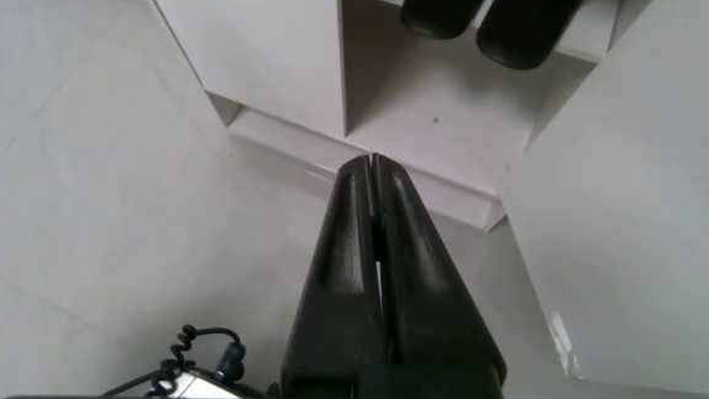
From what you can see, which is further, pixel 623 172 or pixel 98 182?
pixel 98 182

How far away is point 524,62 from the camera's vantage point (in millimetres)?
430

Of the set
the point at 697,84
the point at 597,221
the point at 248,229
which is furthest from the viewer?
the point at 248,229

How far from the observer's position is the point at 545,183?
49.7 centimetres

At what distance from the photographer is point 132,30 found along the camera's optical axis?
970 millimetres

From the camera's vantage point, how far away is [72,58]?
95.1cm

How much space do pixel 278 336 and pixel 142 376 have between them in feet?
0.788

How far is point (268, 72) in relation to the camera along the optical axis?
588mm

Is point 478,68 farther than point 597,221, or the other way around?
point 478,68

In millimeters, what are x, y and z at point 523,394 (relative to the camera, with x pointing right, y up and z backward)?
(277, -321, -685)

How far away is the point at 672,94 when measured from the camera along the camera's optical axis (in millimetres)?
305

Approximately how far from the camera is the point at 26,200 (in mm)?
834

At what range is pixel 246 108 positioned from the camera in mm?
831

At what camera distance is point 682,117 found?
0.300m

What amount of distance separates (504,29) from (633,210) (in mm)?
225

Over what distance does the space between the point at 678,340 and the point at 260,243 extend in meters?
0.633

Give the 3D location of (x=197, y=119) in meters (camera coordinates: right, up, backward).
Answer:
(-0.345, 0.177, -0.882)

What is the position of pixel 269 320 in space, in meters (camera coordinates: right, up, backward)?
(-0.154, -0.220, -0.744)

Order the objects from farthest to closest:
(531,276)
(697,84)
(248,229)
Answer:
1. (248,229)
2. (531,276)
3. (697,84)

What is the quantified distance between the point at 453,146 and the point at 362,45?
0.252 m

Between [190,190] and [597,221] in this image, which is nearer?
[597,221]

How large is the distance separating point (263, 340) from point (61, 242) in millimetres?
461

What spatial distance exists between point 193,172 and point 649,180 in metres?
0.767
